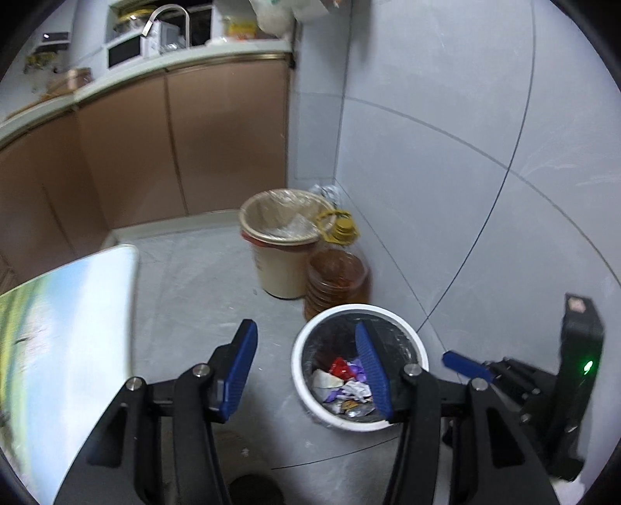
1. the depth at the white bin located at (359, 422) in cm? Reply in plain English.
About 30.5 cm from the camera.
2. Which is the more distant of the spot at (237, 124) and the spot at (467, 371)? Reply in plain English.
Looks like the spot at (237, 124).
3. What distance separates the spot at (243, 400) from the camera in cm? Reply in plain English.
53.2 cm.
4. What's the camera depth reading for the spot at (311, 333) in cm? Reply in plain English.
The spot at (311, 333) sits about 41.3 cm away.
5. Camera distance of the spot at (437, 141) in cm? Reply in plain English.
Its depth is about 30.9 cm.
